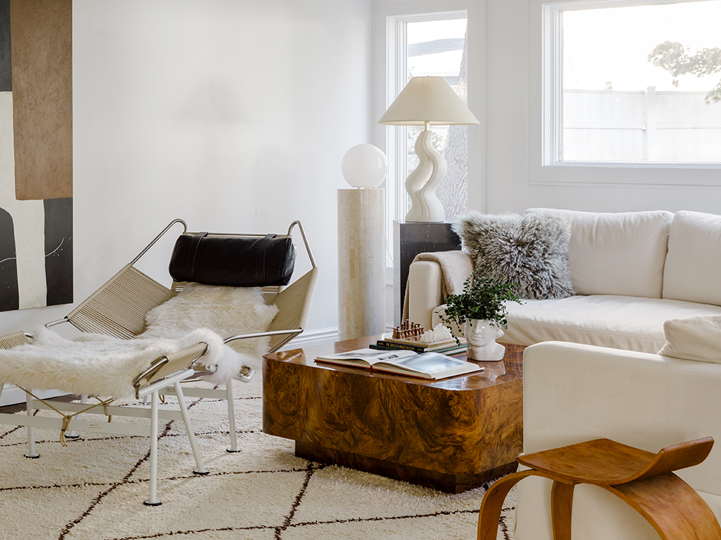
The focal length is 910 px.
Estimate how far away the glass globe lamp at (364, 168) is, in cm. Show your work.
Endpoints: (341, 166), (387, 166)
Real size ≈ 24.5 cm
Size in the image = 387 - 341 = 46 px
Depth = focal length * real size / size in the image = 910 * 24.5 / 46 = 484.7 cm
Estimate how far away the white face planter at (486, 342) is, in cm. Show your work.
Endpoints: (484, 319), (484, 360)
Real size ≈ 14.6 cm
Size in the image = 360 - 319 = 41 px
Depth = focal length * real size / size in the image = 910 * 14.6 / 41 = 324.0 cm
